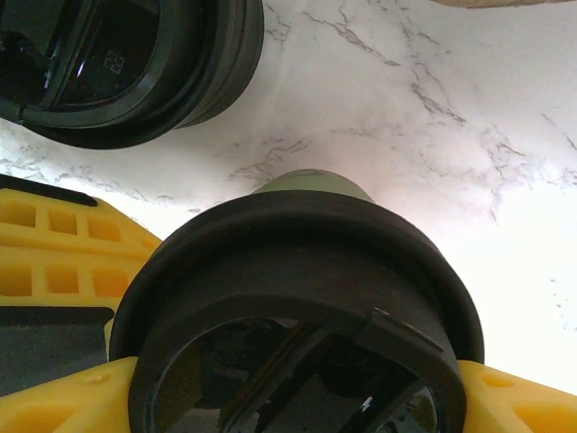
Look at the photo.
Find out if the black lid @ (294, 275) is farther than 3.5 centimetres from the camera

Yes

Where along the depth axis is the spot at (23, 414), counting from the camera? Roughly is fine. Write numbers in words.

Seven centimetres

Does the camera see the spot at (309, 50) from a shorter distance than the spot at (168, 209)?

Yes

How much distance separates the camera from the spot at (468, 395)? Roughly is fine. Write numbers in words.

Eight centimetres

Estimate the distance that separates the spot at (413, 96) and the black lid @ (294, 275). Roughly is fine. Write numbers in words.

Fourteen centimetres

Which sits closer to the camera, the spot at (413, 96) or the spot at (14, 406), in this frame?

The spot at (14, 406)

